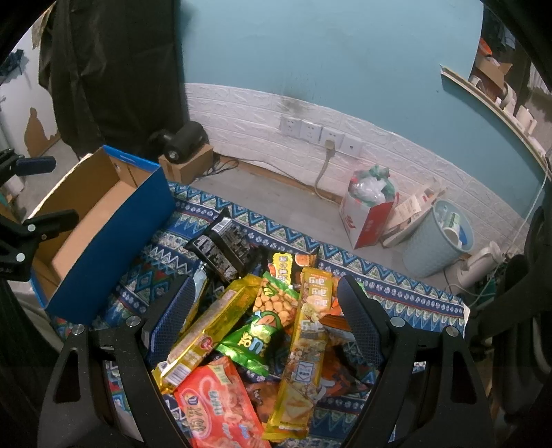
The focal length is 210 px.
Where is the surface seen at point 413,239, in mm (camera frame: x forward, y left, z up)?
(715, -594, -67)

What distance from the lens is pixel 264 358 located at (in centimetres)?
22.9

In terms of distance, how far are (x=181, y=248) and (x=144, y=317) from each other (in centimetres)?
27.9

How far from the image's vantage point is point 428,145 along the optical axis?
1.864 ft

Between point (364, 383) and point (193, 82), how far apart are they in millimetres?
1160

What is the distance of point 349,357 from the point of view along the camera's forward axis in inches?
10.46

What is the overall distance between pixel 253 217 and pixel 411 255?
28.44 inches

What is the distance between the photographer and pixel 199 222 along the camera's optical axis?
0.37 meters

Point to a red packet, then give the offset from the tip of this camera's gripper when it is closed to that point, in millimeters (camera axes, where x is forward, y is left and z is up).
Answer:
[218,403], offset (54, 60, -182)

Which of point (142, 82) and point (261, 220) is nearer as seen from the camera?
point (261, 220)

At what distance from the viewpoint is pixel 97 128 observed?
0.53 m

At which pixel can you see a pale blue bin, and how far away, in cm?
(438, 237), 56.0 cm

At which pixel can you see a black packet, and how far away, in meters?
(223, 245), 0.294 meters

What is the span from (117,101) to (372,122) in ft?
3.06

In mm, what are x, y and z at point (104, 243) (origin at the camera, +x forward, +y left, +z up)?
(248, 240, -31)

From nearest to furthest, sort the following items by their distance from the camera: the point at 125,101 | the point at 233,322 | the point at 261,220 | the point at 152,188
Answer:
the point at 233,322
the point at 152,188
the point at 261,220
the point at 125,101

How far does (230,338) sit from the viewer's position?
0.25m

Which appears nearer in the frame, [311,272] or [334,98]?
[311,272]

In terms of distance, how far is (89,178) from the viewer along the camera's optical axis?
13.96 inches

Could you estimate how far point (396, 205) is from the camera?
0.74 metres

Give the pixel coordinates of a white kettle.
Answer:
[480,266]

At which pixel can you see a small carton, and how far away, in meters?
[191,165], 0.922 meters

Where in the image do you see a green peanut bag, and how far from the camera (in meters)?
(262, 320), 0.242 meters
